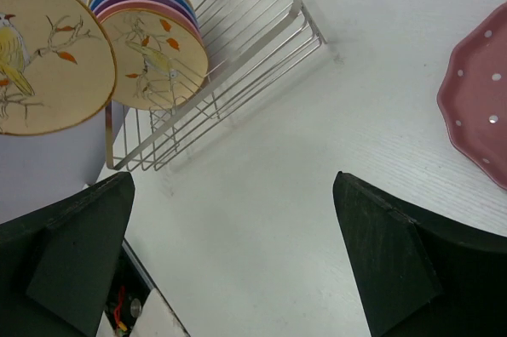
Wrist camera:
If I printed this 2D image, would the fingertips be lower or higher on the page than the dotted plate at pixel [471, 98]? lower
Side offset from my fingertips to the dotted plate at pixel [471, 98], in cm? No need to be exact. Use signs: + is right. 23
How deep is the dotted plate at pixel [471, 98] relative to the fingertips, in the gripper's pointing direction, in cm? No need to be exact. 15
